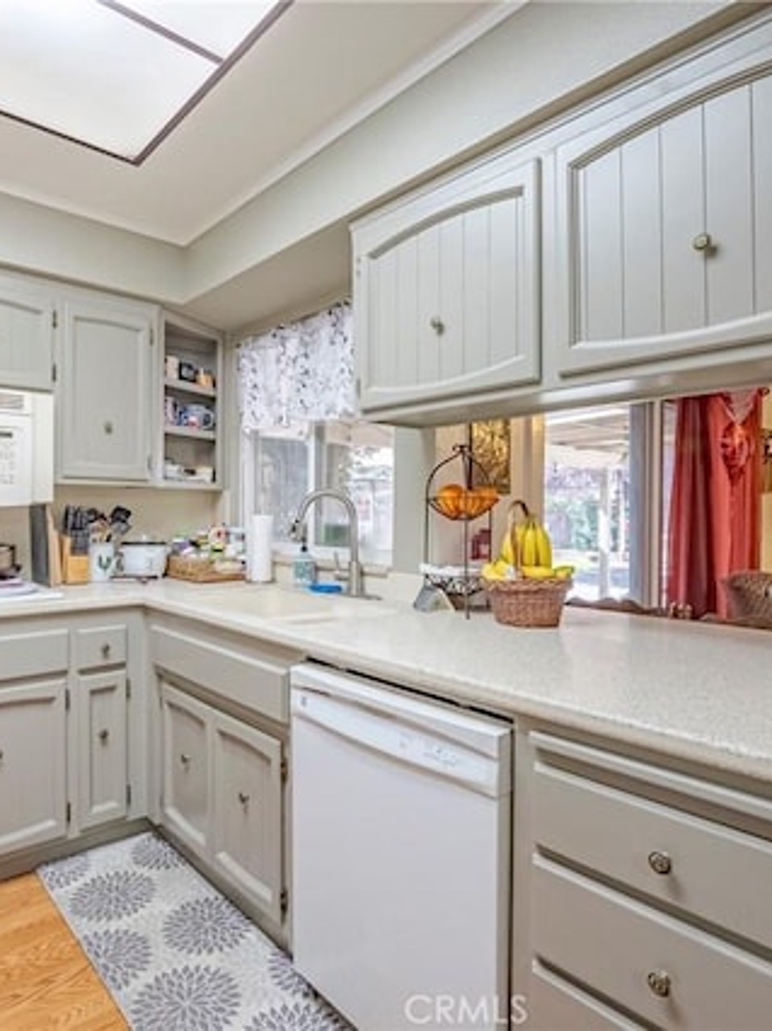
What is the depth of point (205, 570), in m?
2.580
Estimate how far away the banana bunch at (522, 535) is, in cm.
162.6
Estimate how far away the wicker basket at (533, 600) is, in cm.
158.9
